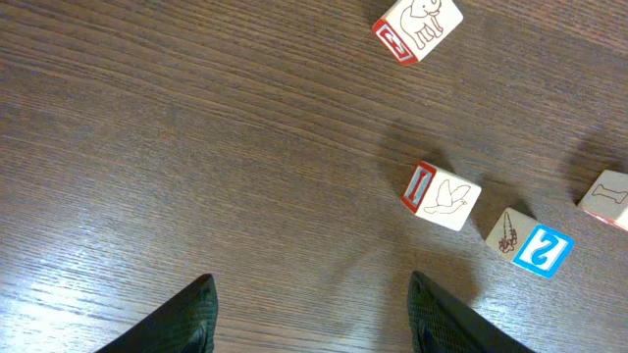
1. Tell me the distance between the camera and the surface at (226,97).
A) 10 cm
B) 20 cm
B
2. Can you tell how far the surface at (535,332) is from the camera?
A) 12 cm
B) 50 cm
C) 6 cm
D) 25 cm
D
3. Under 29 cm from the camera, the surface at (286,130)?
A) Yes
B) No
A
4. What's the z-distance of the surface at (453,178) from the camera?
A) 9 cm
B) 18 cm
C) 13 cm
D) 7 cm
B
5. Does the surface at (212,291) fall at a range of less than 7 cm from the camera?
A) Yes
B) No
B
6. Please tell me the depth of the surface at (604,85) as seen from the camera.
A) 37 cm
B) 20 cm
B
7. Quick one: depth of the surface at (247,62)?
A) 19 cm
B) 32 cm
A
8. Find the real distance, not the image one, between the surface at (226,97) and the surface at (535,332).
A) 18 cm
B) 29 cm
B
